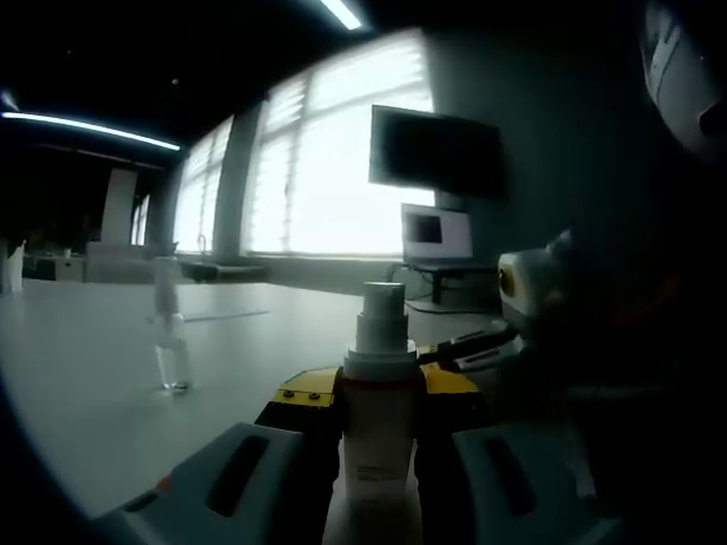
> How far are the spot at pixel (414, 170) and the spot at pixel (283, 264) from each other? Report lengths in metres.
About 1.20 m
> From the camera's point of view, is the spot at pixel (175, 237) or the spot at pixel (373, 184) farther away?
The spot at pixel (175, 237)
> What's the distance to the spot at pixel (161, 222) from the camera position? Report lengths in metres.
About 3.38 m
